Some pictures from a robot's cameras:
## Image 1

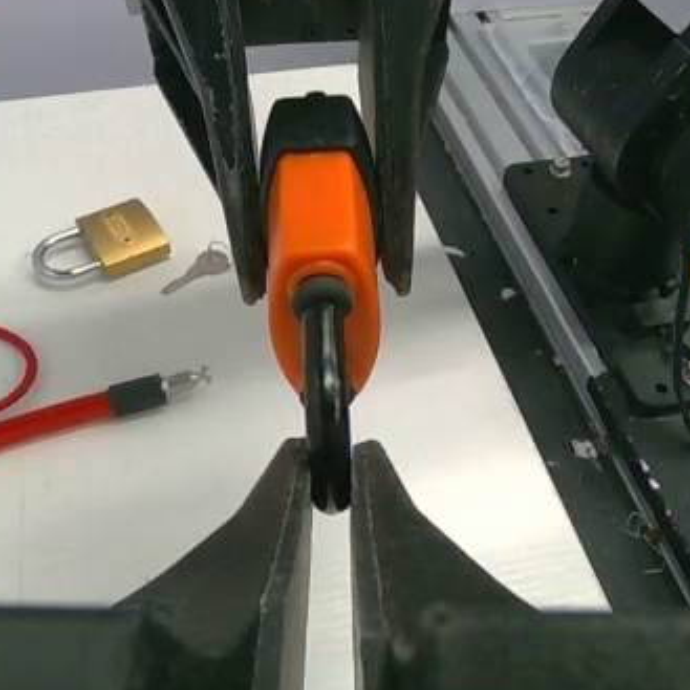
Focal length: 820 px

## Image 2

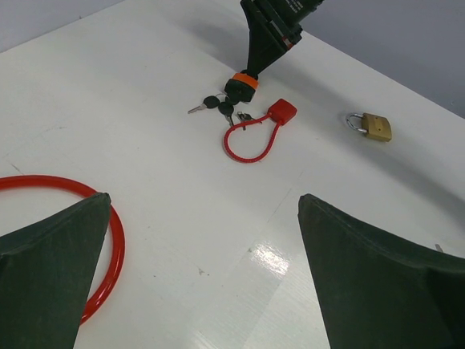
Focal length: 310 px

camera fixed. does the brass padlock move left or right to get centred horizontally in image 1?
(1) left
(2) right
2
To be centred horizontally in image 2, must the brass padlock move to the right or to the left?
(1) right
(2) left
2
